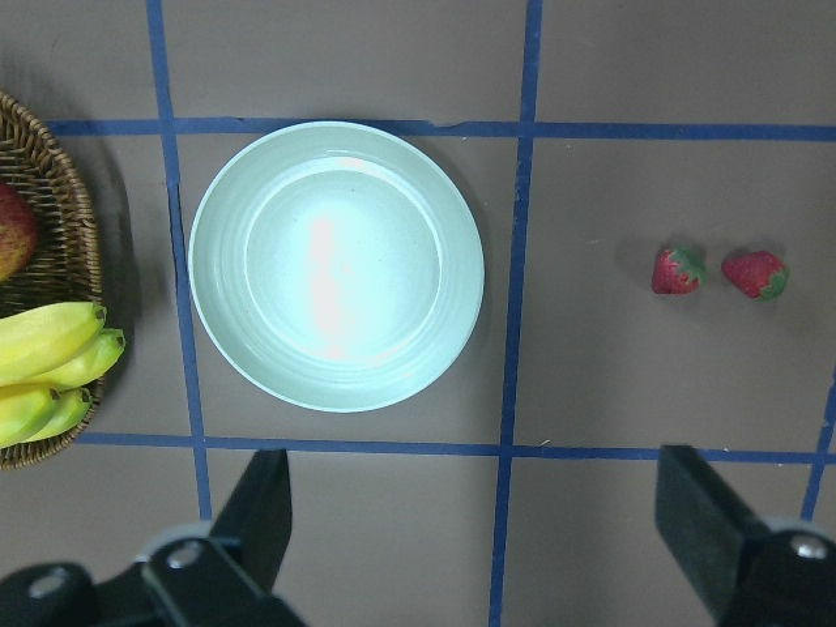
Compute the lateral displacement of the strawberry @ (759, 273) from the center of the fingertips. right by 19.6 cm
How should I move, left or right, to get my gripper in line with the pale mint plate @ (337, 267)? left
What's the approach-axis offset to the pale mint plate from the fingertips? 27.1 cm
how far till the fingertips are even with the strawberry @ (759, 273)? 24.5 cm
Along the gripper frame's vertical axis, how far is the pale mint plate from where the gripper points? up by 1.4 cm
